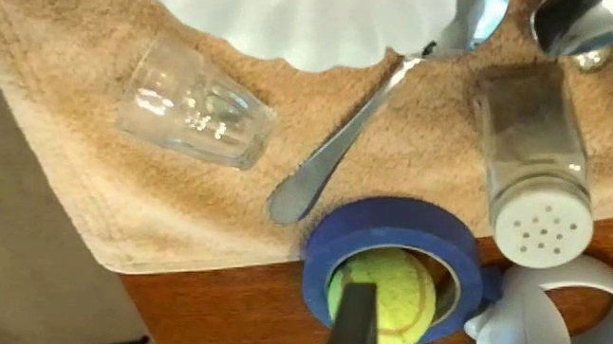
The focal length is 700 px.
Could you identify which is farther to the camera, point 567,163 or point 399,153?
point 399,153

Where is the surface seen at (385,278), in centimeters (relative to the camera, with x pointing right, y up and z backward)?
(4.3, -5.8, -37.8)

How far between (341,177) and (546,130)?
13.3 cm

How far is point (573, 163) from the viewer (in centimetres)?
27.0

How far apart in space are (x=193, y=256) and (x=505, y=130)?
22.1 cm

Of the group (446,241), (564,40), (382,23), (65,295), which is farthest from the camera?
(65,295)

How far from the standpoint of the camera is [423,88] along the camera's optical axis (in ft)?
1.16

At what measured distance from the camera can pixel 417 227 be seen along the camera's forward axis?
0.37m

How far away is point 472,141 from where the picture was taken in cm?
36.5

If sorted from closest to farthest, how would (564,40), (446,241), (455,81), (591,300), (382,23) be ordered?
(382,23) → (564,40) → (455,81) → (446,241) → (591,300)

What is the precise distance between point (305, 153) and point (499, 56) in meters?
0.12

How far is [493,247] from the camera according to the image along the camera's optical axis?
0.41m

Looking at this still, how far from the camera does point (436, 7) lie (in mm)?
253

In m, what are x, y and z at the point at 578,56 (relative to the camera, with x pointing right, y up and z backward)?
(0.132, 0.057, -0.328)

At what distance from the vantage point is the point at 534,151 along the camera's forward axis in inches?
11.00

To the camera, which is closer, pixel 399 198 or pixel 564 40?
pixel 564 40

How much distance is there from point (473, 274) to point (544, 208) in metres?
0.14

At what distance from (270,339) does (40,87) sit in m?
0.22

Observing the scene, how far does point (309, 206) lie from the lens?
40.4 cm

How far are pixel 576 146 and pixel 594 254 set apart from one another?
0.488 ft

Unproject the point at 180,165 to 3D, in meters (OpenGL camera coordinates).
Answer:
(-0.066, 0.003, -0.399)

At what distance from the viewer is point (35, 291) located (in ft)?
5.53

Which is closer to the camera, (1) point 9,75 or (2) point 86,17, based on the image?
(2) point 86,17
